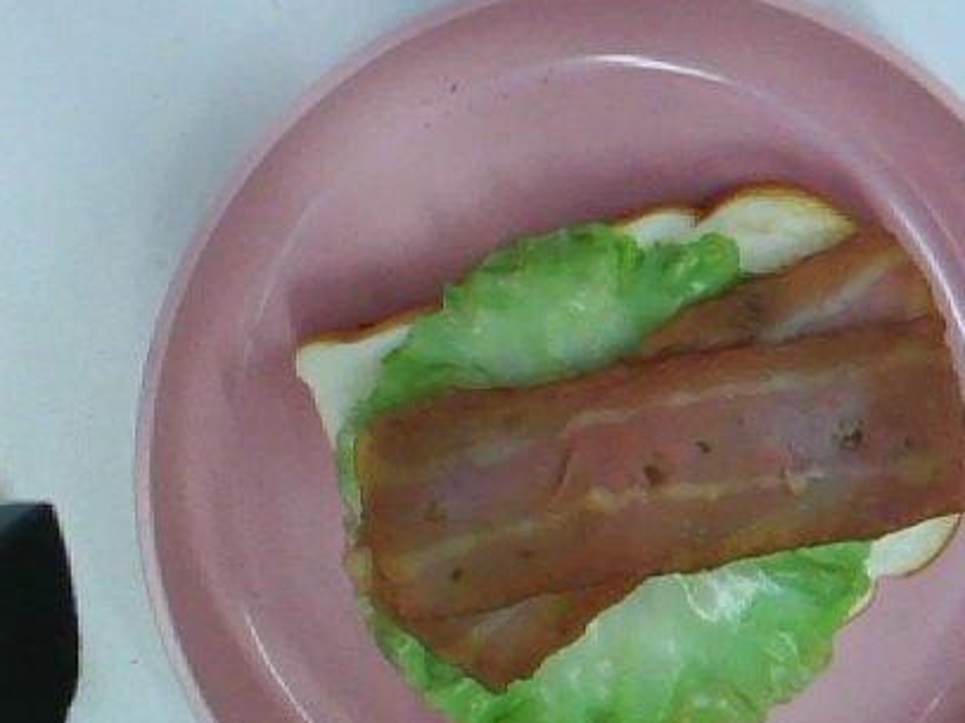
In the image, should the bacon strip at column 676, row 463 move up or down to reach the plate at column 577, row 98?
Up.
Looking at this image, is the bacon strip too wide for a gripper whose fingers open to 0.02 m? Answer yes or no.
Yes.
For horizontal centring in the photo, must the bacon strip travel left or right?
Left.
